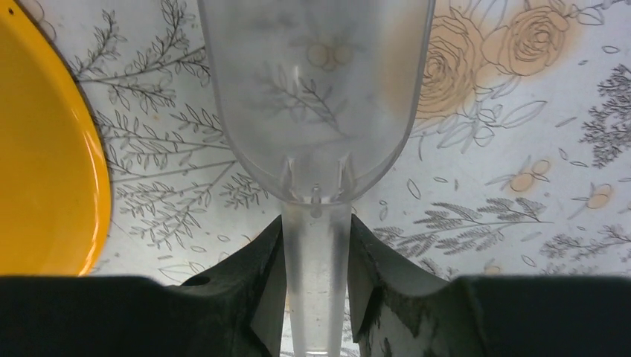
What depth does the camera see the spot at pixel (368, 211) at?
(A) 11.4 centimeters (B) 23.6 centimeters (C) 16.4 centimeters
C
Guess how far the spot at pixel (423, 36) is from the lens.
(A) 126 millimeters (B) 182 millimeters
A
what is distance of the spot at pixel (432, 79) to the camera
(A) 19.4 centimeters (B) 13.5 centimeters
B
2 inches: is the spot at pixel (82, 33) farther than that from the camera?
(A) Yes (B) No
A
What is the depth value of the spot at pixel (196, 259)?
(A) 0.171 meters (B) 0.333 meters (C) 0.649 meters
A
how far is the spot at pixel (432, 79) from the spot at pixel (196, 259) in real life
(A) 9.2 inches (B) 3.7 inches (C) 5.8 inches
C
